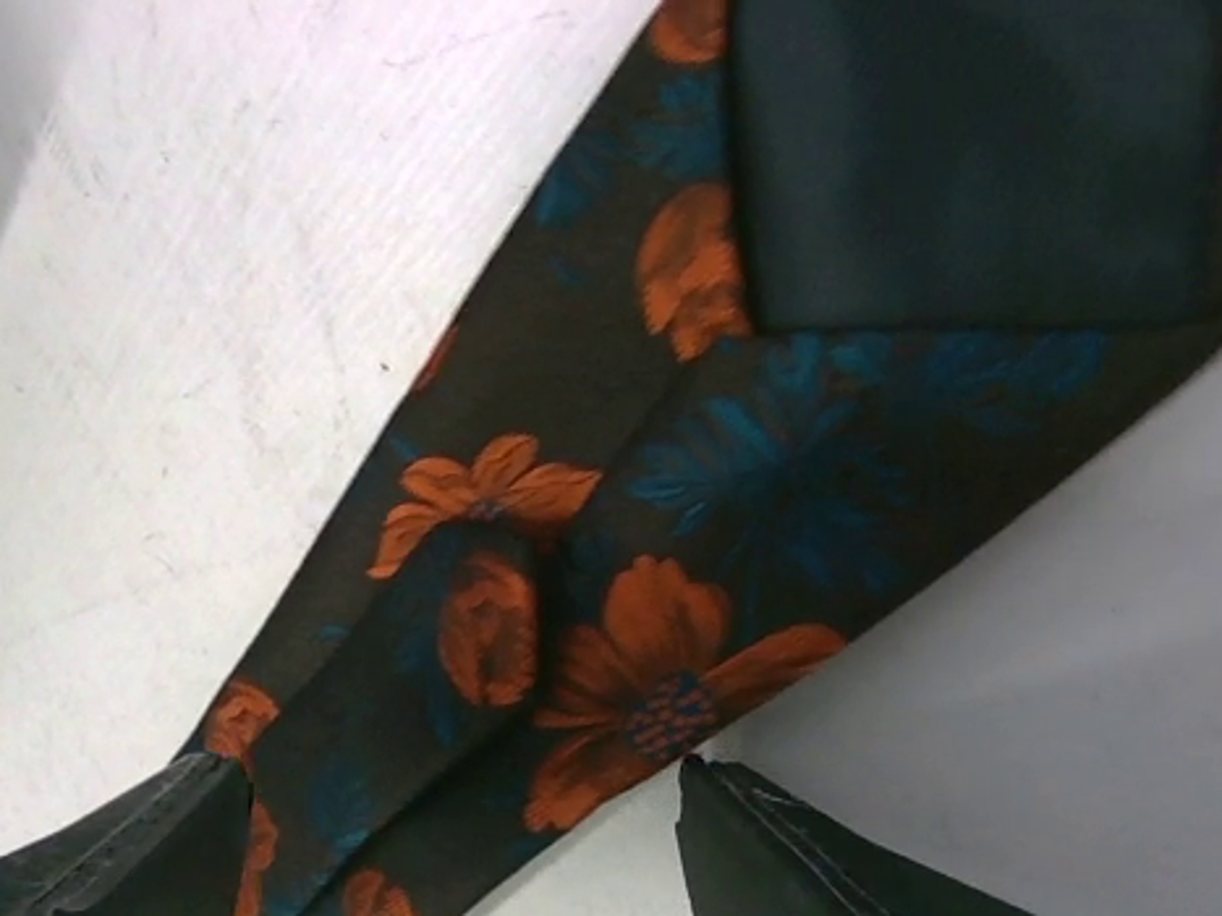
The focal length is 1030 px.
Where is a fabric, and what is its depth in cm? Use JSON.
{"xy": [631, 506], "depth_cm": 14.2}
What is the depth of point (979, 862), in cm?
13.3
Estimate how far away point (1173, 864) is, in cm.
12.0
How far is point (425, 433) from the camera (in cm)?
15.8
